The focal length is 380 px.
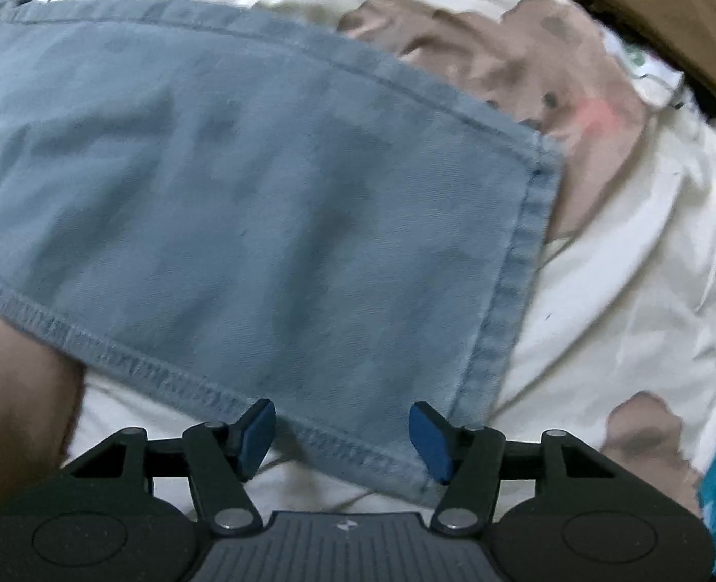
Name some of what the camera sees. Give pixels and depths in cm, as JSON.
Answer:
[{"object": "printed cream bedsheet", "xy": [609, 289], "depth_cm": 17.2}]

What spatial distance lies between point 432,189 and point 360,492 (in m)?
0.15

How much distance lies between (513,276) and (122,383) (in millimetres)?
200

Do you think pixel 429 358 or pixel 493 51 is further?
pixel 493 51

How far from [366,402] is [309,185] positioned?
0.10 meters

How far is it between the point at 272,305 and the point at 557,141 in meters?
0.18

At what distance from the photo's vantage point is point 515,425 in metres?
0.17

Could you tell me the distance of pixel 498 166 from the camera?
178 millimetres

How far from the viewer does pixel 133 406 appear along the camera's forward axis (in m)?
0.15

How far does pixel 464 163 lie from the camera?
177mm

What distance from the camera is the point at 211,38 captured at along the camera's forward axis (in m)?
0.17

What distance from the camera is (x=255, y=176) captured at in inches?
6.54

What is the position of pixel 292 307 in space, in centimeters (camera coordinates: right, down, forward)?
(-2.8, 0.7, 16.1)

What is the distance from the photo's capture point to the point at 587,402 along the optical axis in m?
0.17

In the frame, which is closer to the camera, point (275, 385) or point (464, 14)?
point (275, 385)

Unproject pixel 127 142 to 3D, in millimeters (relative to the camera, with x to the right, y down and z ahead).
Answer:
(-120, -81, 159)

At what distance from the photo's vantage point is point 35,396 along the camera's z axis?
13.3 centimetres

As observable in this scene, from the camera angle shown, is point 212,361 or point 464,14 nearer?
point 212,361
